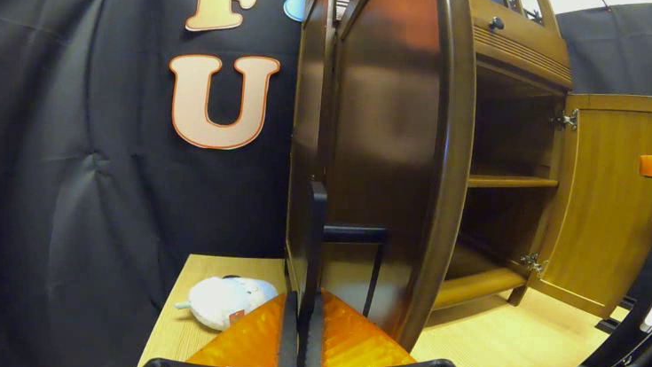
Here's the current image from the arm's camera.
Does point <204, 74> appear closer to the camera than point <459, 113> in this picture?
no
Does point <464, 99> appear closer to the camera than point <516, 154> in this picture?
yes
Tell me if point <515, 286> is beyond 30 cm from the camera.
yes
Tell me how far into the scene point <94, 232> sits, measured from the camera.
62.0 cm
How far is point <87, 297> from me, looking through this camera?
55.4 cm
How far are point <459, 113> and point <516, 154> from each other?
69.4 cm
If you stretched a string from point <87, 297> straight to point <515, 286>, how long would it be?
118.6 cm
